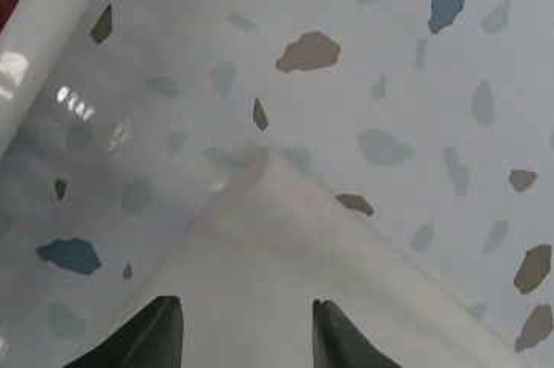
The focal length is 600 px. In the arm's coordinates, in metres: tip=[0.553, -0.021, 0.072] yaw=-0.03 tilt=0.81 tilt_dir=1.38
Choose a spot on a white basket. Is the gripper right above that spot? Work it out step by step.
White basket: pixel (9, 101)
Where the gripper would land: (224, 278)
Offset right in the picture ≈ -0.047 m
Offset up in the picture ≈ 0.046 m
Picture right, in the arm's axes = (cos(yaw), sin(yaw)) = (cos(-0.03), sin(-0.03)) = (1.000, -0.030)
Picture up, in the arm's axes = (-sin(yaw), cos(yaw)) = (0.030, 1.000)
Move = offset right · picture right + offset up · picture up = -0.047 · (1.000, -0.030) + 0.046 · (0.030, 1.000) = (-0.046, 0.047) m
Target = tip + move = (0.553, -0.021) + (-0.046, 0.047) = (0.507, 0.026) m
Distance to move = √((-0.046)² + 0.047²) = 0.066 m
Lined up (within 0.02 m)? 0.066 ≥ 0.02, so no
